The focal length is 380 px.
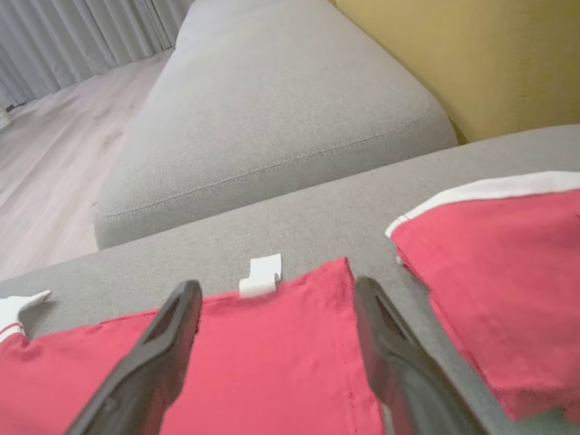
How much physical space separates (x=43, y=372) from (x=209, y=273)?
0.139 m

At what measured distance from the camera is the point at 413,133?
1.673 ft

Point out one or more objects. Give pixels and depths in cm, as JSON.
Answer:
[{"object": "red hem", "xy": [270, 383], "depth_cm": 20.4}]

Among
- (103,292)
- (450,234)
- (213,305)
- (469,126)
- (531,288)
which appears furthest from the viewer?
(469,126)

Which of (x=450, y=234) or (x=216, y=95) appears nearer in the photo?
(x=450, y=234)

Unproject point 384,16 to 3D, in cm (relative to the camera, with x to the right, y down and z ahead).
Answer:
(18.9, -40.2, 81.4)

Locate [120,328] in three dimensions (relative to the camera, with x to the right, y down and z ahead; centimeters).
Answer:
(-12.6, 8.2, 26.6)

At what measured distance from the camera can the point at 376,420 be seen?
173 mm

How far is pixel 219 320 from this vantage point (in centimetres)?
25.1

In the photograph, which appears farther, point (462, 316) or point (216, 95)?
point (216, 95)

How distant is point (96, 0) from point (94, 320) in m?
3.577

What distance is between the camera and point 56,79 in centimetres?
335.4

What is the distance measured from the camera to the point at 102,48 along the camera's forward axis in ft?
10.700

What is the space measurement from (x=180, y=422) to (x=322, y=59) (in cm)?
65.0

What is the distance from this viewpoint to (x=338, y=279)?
24.8cm

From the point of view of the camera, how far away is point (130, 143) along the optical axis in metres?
0.672

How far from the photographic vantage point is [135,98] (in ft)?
7.667

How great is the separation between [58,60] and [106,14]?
1.983ft
